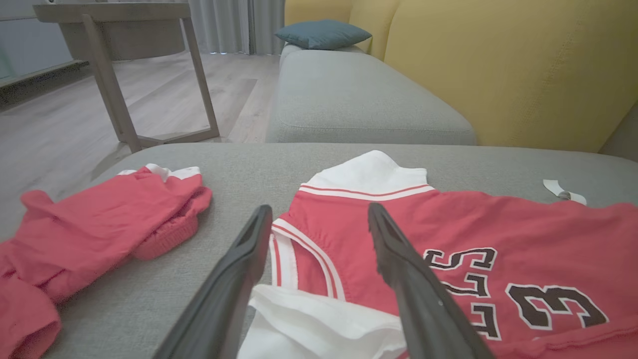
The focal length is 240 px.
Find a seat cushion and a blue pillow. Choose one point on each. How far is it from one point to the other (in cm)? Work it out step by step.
Seat cushion: pixel (346, 101), depth ≈ 65.9 cm
Blue pillow: pixel (326, 34), depth ≈ 148.2 cm
Offset in the image plane ≈ 72.1 cm
Depth offset = 148.2 - 65.9 = 82.3 cm
Total distance = sqrt(offset in the image plane^2 + depth offset^2) = sqrt(72.1^2 + 82.3^2) = 109.4 cm
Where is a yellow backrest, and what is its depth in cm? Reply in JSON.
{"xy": [528, 63], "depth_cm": 53.9}
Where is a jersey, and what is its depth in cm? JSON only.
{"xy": [530, 260], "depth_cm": 22.2}
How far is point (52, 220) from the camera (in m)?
0.205
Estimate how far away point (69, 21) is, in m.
0.614
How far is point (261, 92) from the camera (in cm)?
190.3
